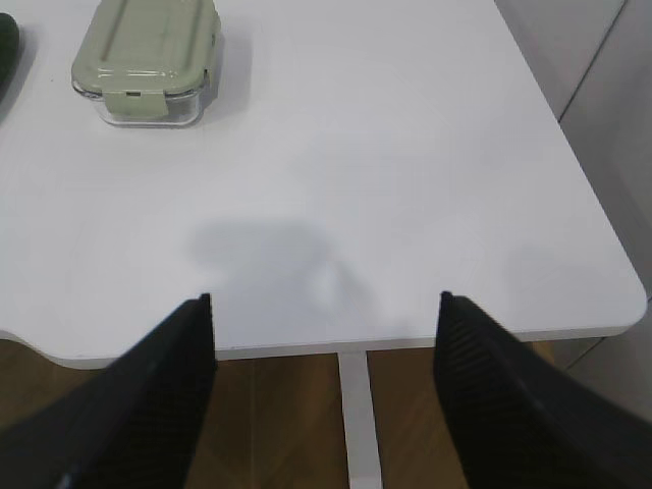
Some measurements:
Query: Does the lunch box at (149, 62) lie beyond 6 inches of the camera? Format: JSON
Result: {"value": true}
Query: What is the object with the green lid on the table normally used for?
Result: Storing or carrying food
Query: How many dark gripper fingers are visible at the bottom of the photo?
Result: Two dark gripper fingers are visible.
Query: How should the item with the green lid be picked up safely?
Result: It should be gripped firmly by the sides of its body rather than by its lid.
